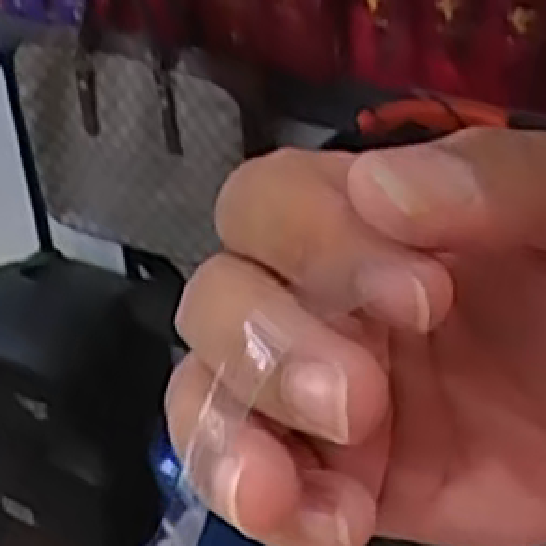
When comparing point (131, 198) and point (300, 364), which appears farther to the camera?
point (131, 198)

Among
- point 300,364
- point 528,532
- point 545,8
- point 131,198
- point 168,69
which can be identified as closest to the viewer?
point 300,364

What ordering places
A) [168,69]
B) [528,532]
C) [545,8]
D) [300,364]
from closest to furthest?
[300,364] → [528,532] → [545,8] → [168,69]

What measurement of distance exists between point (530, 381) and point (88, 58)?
3.460 ft

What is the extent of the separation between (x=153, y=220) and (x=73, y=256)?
0.990 ft

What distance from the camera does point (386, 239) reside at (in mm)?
182

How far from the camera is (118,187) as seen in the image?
132.5 cm

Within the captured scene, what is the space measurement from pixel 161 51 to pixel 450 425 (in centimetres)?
99.5

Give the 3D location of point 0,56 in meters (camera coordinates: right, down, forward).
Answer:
(-0.342, -0.273, 1.421)

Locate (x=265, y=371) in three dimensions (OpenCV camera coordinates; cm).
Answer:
(-0.1, 1.6, 17.9)

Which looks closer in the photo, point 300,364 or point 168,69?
point 300,364

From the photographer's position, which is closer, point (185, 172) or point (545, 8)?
point (545, 8)

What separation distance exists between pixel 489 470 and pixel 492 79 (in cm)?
91.2

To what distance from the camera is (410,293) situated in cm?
18.2

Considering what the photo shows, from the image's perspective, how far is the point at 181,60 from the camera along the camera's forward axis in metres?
1.190

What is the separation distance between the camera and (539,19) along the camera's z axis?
41.24 inches

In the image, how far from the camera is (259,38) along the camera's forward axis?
3.846ft

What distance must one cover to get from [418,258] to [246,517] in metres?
0.049

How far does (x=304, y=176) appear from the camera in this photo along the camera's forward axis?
20.7 cm

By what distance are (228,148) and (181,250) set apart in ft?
0.675

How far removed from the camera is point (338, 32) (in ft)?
3.693

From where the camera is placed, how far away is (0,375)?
1474 millimetres

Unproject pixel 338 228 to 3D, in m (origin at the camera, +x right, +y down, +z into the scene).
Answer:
(0.011, -0.008, 0.188)
